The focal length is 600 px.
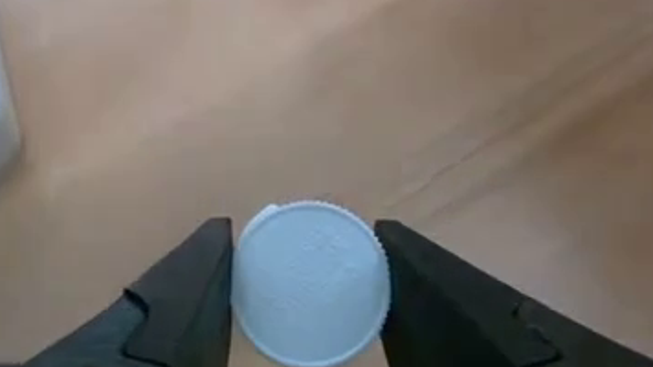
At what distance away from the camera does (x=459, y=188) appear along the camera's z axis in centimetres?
18.7

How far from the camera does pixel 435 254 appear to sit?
0.092m

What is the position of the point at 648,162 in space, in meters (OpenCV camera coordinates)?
(0.098, -0.007, 0.193)

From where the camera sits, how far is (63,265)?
173mm

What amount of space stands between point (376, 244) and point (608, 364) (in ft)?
0.136

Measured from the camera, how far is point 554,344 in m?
0.067

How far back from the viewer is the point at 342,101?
0.190 meters

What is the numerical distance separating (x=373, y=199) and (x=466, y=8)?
0.072 m

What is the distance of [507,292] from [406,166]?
0.110 m

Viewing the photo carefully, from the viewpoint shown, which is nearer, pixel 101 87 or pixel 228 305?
pixel 228 305

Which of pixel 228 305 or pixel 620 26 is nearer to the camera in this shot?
pixel 228 305

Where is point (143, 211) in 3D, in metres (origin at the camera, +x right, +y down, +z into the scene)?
(-0.056, 0.009, 0.178)

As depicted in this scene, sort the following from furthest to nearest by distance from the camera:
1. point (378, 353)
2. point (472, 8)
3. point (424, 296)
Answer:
point (472, 8) > point (378, 353) > point (424, 296)

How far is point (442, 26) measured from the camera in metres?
0.198

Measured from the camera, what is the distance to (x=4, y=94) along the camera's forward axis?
0.172 m

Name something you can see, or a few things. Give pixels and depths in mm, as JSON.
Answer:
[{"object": "white-capped bottle", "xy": [309, 281], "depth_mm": 96}]

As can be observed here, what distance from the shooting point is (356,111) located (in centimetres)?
19.0

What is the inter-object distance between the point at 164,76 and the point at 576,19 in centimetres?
13.6
